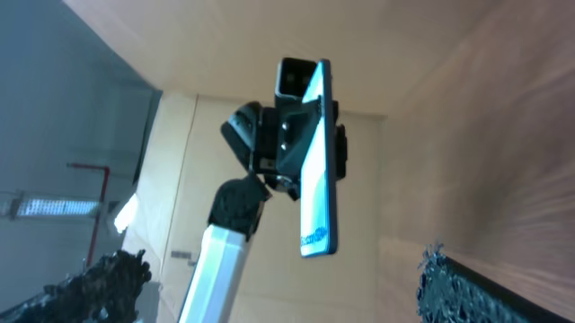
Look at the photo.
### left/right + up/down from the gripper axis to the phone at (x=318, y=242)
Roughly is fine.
1 in to the right, 3 in down.

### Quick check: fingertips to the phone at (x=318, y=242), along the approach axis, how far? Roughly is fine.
4 in.

